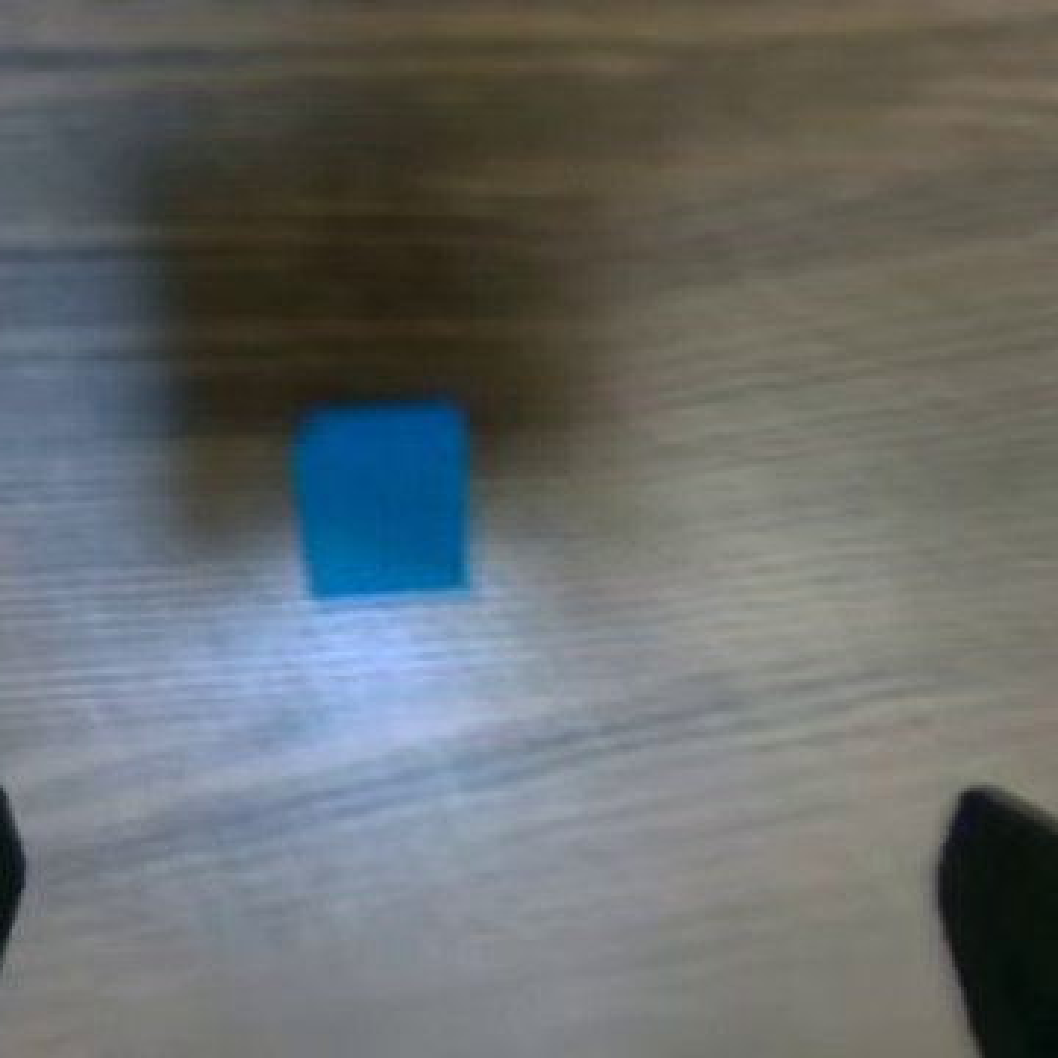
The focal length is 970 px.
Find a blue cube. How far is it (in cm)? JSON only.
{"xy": [383, 454], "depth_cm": 13.8}
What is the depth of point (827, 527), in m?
0.174
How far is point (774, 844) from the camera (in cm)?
19.4
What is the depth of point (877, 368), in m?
0.166
